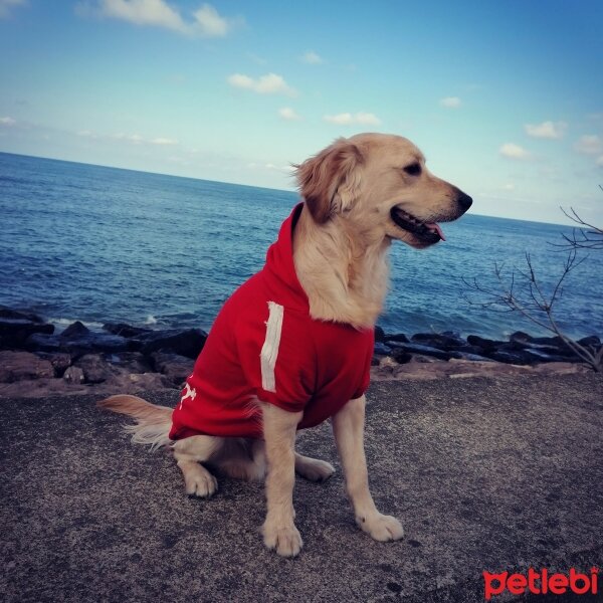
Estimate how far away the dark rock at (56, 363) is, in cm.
538.7
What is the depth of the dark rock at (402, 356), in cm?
815.6
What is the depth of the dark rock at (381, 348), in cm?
1003.1
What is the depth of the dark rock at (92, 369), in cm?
494.9
